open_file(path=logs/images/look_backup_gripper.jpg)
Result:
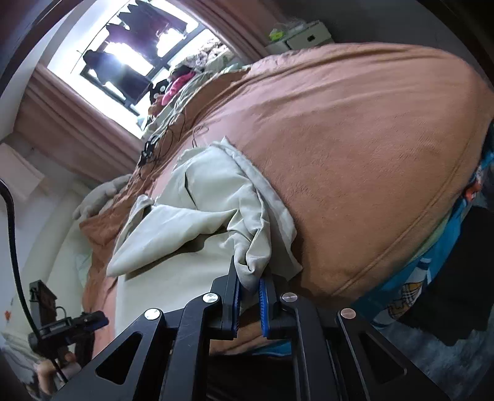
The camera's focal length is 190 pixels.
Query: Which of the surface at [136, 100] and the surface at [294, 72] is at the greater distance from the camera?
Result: The surface at [136, 100]
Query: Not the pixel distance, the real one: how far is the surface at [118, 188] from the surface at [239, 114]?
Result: About 133.4 cm
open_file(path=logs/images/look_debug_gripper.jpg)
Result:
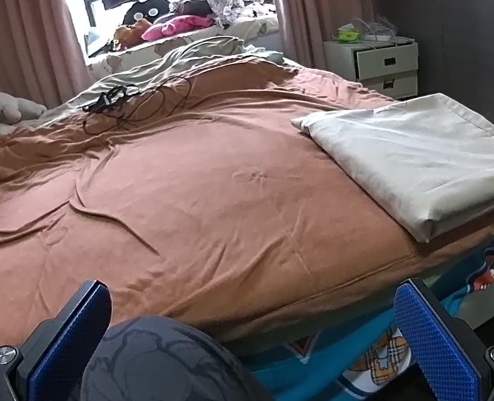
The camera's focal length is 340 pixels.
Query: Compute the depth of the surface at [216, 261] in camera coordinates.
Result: About 44.3 cm
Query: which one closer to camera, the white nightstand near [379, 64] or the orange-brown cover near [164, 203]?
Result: The orange-brown cover
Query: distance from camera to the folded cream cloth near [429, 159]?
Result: About 45.5 cm
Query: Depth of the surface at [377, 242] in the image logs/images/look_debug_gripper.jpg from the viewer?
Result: About 41.1 cm
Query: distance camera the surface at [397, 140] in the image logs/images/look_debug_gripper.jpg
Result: About 52.2 cm
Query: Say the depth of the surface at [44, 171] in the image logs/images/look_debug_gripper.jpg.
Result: About 94.5 cm
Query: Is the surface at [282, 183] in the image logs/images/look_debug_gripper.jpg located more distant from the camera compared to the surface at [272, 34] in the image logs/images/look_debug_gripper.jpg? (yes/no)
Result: No
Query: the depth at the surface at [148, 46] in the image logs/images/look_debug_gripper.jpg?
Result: About 181.9 cm
